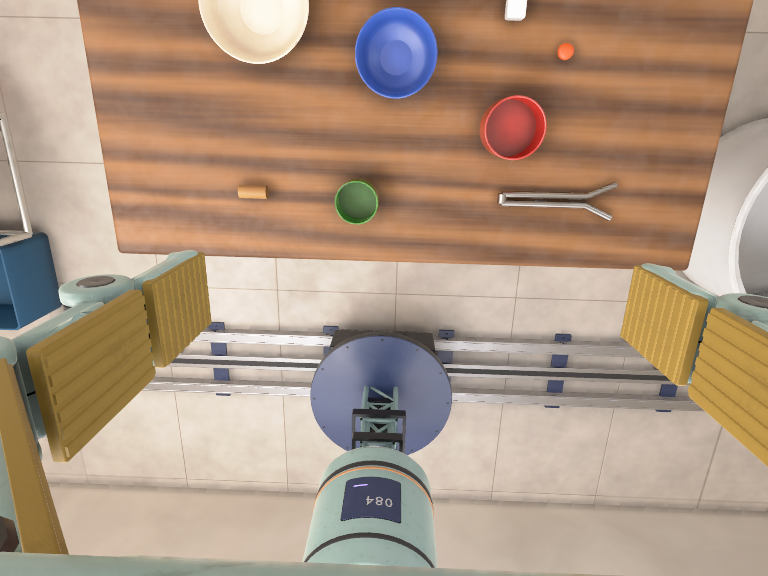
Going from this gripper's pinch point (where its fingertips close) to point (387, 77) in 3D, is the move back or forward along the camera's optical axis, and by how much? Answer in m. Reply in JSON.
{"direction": "forward", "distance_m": 0.587}

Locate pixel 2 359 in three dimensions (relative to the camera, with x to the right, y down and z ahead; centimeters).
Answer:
(-8.5, 1.6, 10.4)

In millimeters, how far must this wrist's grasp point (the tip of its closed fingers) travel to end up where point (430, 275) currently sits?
1554

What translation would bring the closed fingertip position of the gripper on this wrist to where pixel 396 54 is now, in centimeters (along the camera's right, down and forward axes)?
(0.7, -38.9, 57.9)

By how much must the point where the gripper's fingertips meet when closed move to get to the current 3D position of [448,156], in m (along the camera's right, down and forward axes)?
(0.101, -0.236, 0.636)

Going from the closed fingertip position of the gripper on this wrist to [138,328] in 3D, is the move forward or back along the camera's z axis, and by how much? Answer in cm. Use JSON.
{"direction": "back", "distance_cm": 5.1}

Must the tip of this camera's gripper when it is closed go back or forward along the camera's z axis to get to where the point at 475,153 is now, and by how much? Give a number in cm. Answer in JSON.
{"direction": "forward", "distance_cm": 63.3}

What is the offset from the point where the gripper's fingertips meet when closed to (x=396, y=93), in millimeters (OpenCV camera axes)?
(7, -322, 573)

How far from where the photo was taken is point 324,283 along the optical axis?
69.55 inches

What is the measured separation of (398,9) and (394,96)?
12.4 cm

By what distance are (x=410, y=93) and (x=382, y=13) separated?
123mm

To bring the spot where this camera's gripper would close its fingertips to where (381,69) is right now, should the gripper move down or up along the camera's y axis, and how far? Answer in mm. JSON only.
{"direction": "up", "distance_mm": 367}

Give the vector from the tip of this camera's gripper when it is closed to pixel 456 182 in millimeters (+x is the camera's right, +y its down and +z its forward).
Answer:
(118, -193, 650)

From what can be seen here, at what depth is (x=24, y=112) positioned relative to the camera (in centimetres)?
159.8

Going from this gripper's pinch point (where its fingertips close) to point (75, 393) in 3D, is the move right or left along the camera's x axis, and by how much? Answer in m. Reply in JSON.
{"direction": "left", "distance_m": 0.093}

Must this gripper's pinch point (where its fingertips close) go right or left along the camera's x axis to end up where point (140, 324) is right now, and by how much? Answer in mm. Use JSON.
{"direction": "left", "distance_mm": 91}

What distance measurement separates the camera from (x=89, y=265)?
5.809 feet

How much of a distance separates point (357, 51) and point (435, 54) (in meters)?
0.123

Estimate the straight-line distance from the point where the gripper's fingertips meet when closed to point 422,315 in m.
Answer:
1.606

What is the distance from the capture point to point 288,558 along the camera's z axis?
1.770m
